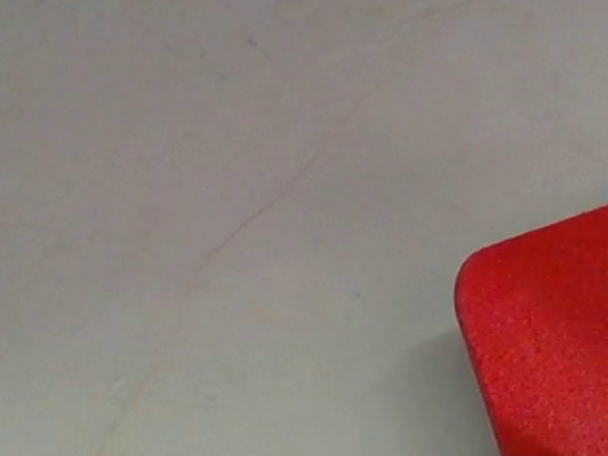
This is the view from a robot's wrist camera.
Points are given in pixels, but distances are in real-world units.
A straight line from pixel (246, 177) to pixel (81, 351) would be 40 millimetres long.
Seen from the camera, pixel (81, 351) lies at a depth of 123 millimetres.
The direct distance between pixel (73, 405) and pixel (187, 85) works out to 56 millimetres.
Looking through the camera, pixel (330, 125) is about 119 millimetres away.
Relative to the camera, pixel (73, 405) sits at a depth of 123 millimetres.
The estimated depth of pixel (455, 198) from the camera is 117 millimetres.
From where the picture was taken, pixel (246, 177) is about 120 millimetres away.
Looking through the camera, pixel (187, 85) is about 120 millimetres away.
